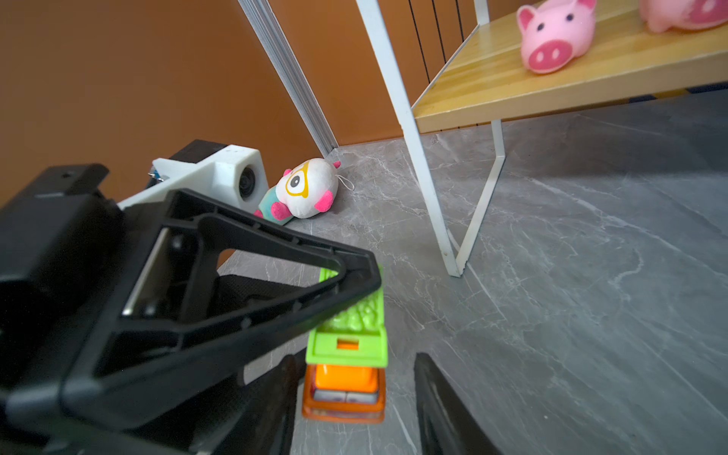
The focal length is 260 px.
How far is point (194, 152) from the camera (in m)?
0.152
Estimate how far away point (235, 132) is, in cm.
57.8
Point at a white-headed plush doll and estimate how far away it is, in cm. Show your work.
Pixel: (302, 196)
Opposite edges: (291, 169), (308, 217)
Apparent size = sqrt((308 - 291)^2 + (217 - 169)^2) = 51 px
Real size ≈ 8.9 cm
Depth = focal length * real size / apparent size = 260 * 8.9 / 51 = 45.4 cm
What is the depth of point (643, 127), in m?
0.292
